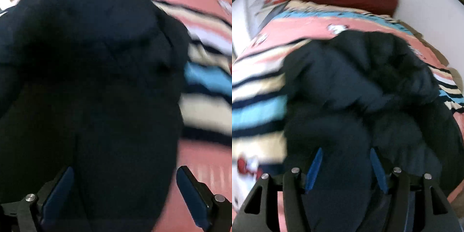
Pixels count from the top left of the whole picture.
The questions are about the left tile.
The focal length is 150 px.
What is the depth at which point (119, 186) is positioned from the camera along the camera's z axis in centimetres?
13.7

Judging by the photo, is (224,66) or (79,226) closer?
(79,226)

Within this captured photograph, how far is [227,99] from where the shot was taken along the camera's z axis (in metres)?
0.18

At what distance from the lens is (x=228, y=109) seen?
0.582 ft

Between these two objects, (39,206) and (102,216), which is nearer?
(39,206)

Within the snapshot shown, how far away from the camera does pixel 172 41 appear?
182mm

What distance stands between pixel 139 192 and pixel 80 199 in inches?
2.41

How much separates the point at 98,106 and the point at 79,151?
0.05 metres

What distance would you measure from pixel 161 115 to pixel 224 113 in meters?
0.10

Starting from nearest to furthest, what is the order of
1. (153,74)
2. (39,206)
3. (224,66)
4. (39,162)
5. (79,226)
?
(39,206) < (79,226) < (39,162) < (153,74) < (224,66)

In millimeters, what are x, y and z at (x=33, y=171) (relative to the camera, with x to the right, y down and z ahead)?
(-93, 59, 142)

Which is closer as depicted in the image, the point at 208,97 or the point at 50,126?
the point at 50,126

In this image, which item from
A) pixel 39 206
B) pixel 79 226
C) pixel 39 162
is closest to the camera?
pixel 39 206

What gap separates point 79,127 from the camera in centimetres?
15.9

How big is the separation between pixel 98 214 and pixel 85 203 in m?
0.02

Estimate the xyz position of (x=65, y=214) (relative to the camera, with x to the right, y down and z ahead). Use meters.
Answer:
(-0.056, 0.102, 0.127)

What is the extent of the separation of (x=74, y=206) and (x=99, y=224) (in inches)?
1.26

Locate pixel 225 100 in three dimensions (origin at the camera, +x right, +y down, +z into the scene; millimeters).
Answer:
(166, -27, 184)

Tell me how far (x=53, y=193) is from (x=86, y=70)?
145mm

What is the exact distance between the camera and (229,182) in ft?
0.45

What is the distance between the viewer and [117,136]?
15.5cm

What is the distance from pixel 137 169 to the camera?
0.14m

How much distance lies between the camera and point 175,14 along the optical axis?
0.964 ft
